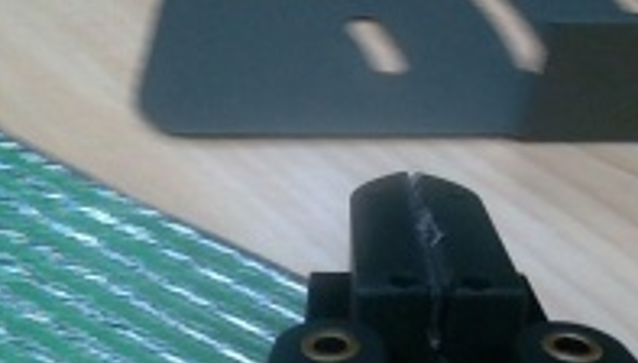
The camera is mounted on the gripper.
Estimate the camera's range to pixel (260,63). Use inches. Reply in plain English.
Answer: Roughly 8.0 inches from the viewpoint.
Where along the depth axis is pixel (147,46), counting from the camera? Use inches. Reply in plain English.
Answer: Roughly 8.2 inches.
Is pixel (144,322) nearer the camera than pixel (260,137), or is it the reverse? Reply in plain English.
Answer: Closer: pixel (144,322)
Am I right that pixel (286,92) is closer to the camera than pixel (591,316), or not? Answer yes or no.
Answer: no
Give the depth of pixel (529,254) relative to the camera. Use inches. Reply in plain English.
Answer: Pixel (529,254) sits about 6.4 inches away.
